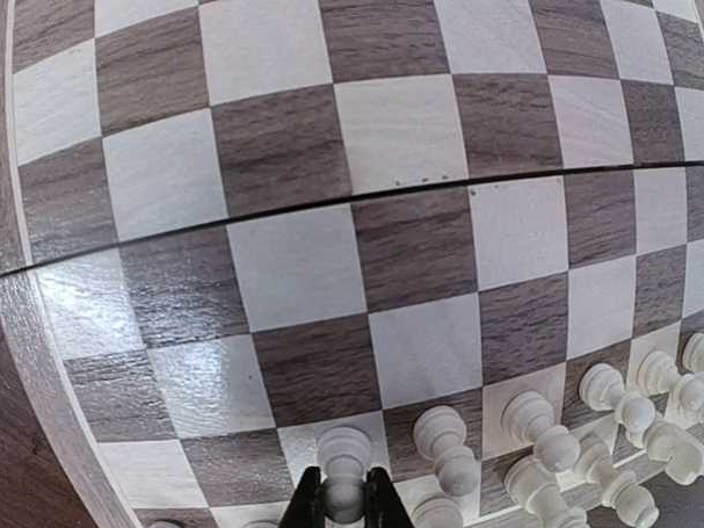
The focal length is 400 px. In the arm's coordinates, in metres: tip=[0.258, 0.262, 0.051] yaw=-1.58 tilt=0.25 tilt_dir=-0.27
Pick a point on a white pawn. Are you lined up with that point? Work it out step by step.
White pawn: at (440, 429)
Where the gripper would land: (345, 486)
Offset right in the image ≈ 0.027 m
Offset up in the image ≈ 0.009 m
Image right, in the arm's axes = (cos(yaw), sin(yaw)) = (cos(-1.58), sin(-1.58)) = (-0.009, -1.000)
Image up, in the arm's axes = (-sin(yaw), cos(yaw)) = (1.000, -0.009)
Move = offset right * image right + offset up * image up = 0.027 * (-0.009, -1.000) + 0.009 * (1.000, -0.009) = (0.009, -0.027) m
New position = tip + move = (0.258, 0.262) + (0.009, -0.027) = (0.267, 0.235) m
Distance to move = sqrt(0.009^2 + (-0.027)^2) = 0.028 m
Lined up (within 0.02 m)? 0.028 >= 0.02, so no
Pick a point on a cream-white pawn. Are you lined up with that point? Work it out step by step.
Cream-white pawn: at (632, 504)
Where the gripper would land: (345, 486)
Offset right in the image ≈ 0.089 m
Offset up in the image ≈ -0.017 m
Image right, in the arm's axes = (cos(yaw), sin(yaw)) = (cos(-1.58), sin(-1.58)) = (-0.009, -1.000)
Image up, in the arm's axes = (-sin(yaw), cos(yaw)) = (1.000, -0.009)
Move = offset right * image right + offset up * image up = 0.089 * (-0.009, -1.000) + (-0.017) * (1.000, -0.009) = (-0.018, -0.089) m
New position = tip + move = (0.258, 0.262) + (-0.018, -0.089) = (0.240, 0.173) m
Distance to move = sqrt((-0.018)^2 + (-0.089)^2) = 0.091 m
Lined up (within 0.02 m)? 0.091 >= 0.02, so no
